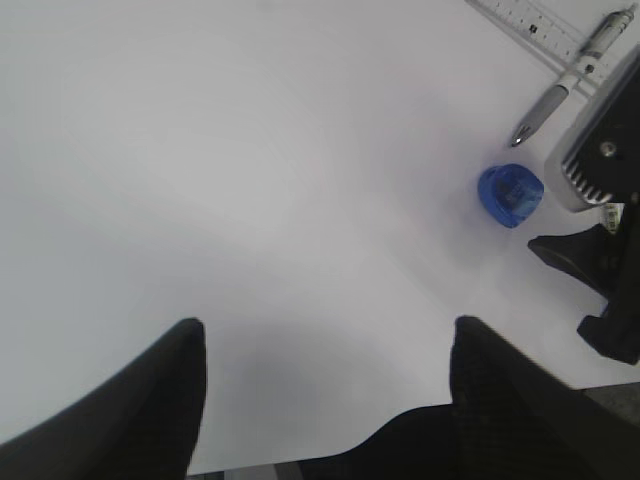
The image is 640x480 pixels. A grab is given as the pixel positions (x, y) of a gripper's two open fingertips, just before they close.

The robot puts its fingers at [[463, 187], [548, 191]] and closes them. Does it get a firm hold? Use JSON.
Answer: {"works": true}

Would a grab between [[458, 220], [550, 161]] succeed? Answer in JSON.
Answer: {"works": true}

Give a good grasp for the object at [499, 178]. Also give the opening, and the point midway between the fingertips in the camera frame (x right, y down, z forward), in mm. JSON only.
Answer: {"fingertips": [[501, 148], [510, 244]], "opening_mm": 64, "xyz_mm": [124, -18, 331]}

